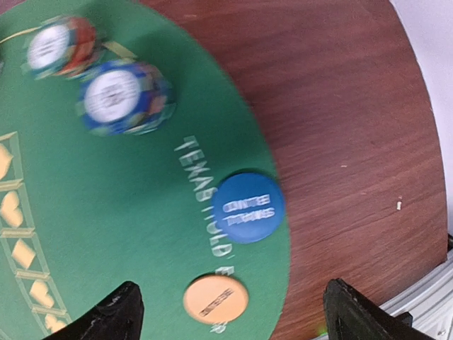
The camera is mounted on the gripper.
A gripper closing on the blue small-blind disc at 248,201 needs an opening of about 0.048 meters.
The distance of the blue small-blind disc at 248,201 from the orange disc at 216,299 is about 0.084 meters.
